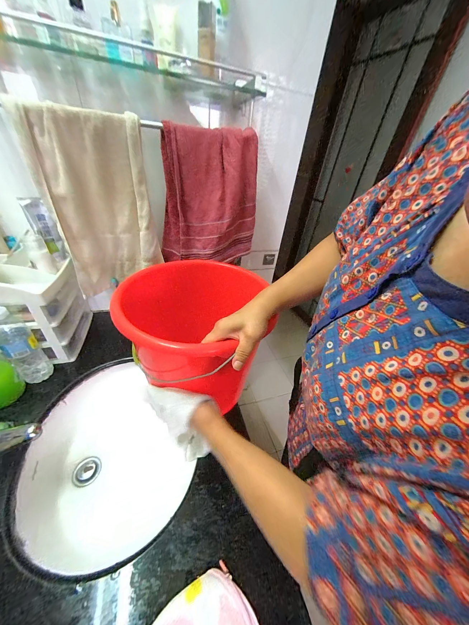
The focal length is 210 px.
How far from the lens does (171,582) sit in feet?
1.048

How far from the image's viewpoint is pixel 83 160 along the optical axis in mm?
458

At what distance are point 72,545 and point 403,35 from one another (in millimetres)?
2135

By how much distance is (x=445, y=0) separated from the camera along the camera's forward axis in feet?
2.846

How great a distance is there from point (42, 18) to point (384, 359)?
2.462 ft

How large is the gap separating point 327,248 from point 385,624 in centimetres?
41.1

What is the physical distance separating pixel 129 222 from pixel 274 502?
0.669m

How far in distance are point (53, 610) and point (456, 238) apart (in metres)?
0.638

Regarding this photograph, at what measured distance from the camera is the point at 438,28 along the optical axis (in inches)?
36.12

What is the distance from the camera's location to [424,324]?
151mm

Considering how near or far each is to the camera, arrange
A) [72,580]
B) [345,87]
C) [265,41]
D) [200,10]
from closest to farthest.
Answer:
[72,580] → [200,10] → [265,41] → [345,87]

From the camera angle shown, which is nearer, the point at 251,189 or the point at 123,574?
the point at 123,574

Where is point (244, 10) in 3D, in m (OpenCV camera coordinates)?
(0.022, -0.694, 0.487)

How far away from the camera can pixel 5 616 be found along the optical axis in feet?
0.918

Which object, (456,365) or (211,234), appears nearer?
(456,365)

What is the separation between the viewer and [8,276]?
20.01 inches

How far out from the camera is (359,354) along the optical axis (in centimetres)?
19.8

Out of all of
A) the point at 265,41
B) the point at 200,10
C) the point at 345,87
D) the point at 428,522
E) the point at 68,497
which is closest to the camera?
the point at 428,522

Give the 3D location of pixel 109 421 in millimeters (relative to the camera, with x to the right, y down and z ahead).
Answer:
(-364, 319, 616)

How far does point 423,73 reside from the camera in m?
1.026

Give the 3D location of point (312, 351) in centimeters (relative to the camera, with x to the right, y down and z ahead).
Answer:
(11.2, 5.6, 30.3)

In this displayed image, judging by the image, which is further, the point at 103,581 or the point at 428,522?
the point at 103,581

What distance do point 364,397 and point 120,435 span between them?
0.662 m
